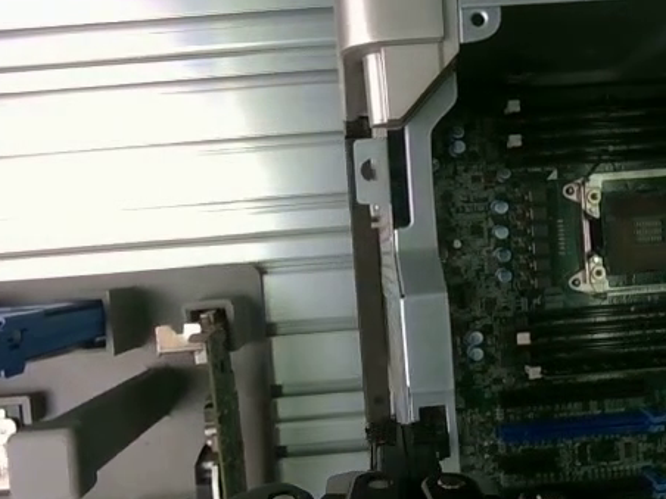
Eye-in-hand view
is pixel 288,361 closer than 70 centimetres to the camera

yep

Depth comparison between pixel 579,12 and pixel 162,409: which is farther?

pixel 162,409

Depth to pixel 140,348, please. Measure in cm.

around 37.3 centimetres

